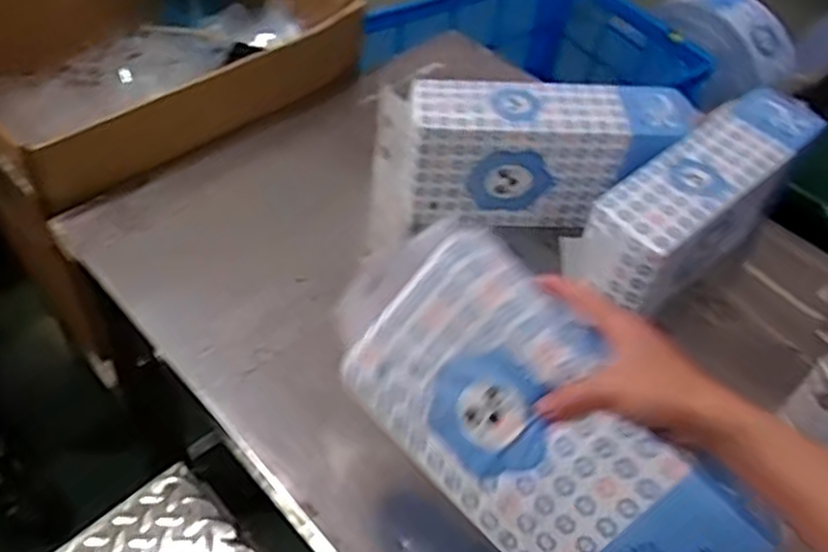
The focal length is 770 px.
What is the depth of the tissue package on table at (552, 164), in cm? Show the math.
Edge pixels: (377, 107), (699, 118)
Real size: about 40.1 cm
Size in the image = sqrt((699 - 377)^2 + (118 - 107)^2) = 322 px
Distance = focal length * real size / size in the image = 770 * 40.1 / 322 = 95.9 cm
